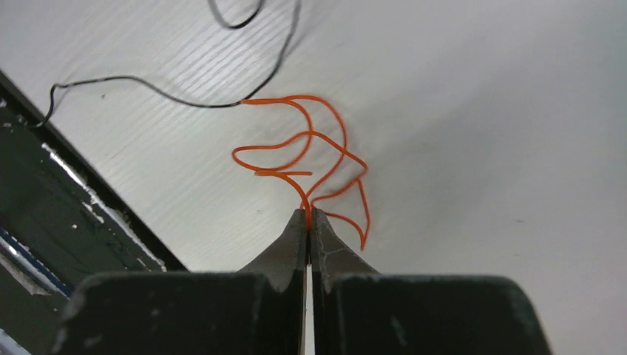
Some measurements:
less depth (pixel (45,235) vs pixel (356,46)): pixel (356,46)
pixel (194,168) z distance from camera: 173 mm
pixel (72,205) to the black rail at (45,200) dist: 15 mm
